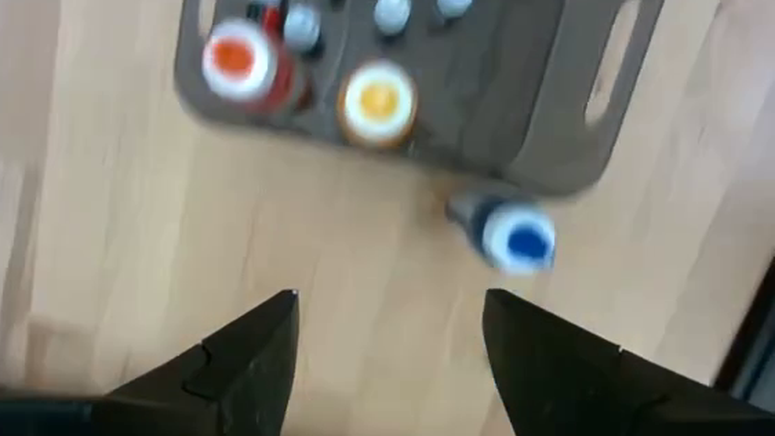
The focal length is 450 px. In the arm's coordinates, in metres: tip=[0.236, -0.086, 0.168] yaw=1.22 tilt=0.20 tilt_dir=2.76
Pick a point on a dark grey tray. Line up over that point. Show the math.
Dark grey tray: at (501, 68)
Going straight down, the gripper lands at: (353, 222)
Gap right in the image: about 0.088 m
Gap up in the image: about 0.094 m
Image right, in the arm's axes = (cos(yaw), sin(yaw)) = (cos(1.22), sin(1.22)) = (0.344, 0.939)
Image up, in the arm's axes = (-sin(yaw), cos(yaw)) = (-0.939, 0.344)
Move = gap right * image right + gap up * image up = 0.088 * (0.344, 0.939) + 0.094 * (-0.939, 0.344) = (-0.058, 0.115) m
New position = tip + move = (0.236, -0.086) + (-0.058, 0.115) = (0.178, 0.029) m
Length of the move = sqrt((-0.058)^2 + 0.115^2) = 0.129 m
Lined up before moving (within 0.02 m)? 0.129 >= 0.02, so no
